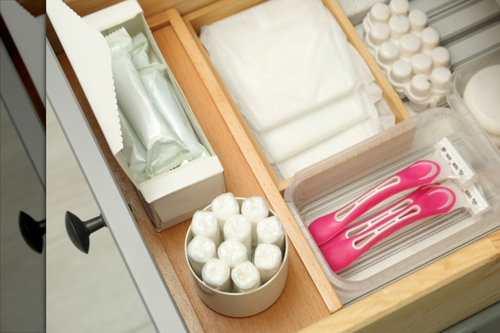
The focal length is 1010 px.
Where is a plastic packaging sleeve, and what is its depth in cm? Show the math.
Pixel: (144, 110)
Endpoints: (110, 34), (170, 168)
Apparent size = √((170 − 110)² + (168 − 34)²) = 147 px
Physical size ≈ 10.7 cm
Distance = focal length × physical size ÷ apparent size = 1010 × 10.7 ÷ 147 = 73.5 cm
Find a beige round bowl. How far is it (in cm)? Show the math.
Pixel: (243, 299)
Endpoints: (198, 295), (286, 277)
Apparent size = √((286 − 198)² + (295 − 277)²) = 90 px
Physical size ≈ 6.2 cm
Distance = focal length × physical size ÷ apparent size = 1010 × 6.2 ÷ 90 = 69.6 cm
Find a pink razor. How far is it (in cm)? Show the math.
Pixel: (400, 220)
Endpoints: (323, 255), (475, 186)
Apparent size = √((475 − 323)² + (255 − 186)²) = 167 px
Physical size ≈ 13.4 cm
Distance = focal length × physical size ÷ apparent size = 1010 × 13.4 ÷ 167 = 81.0 cm
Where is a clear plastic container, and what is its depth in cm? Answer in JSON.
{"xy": [421, 233], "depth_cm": 82.7}
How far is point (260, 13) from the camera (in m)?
0.88
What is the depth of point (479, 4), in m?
0.92
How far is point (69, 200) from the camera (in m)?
0.60
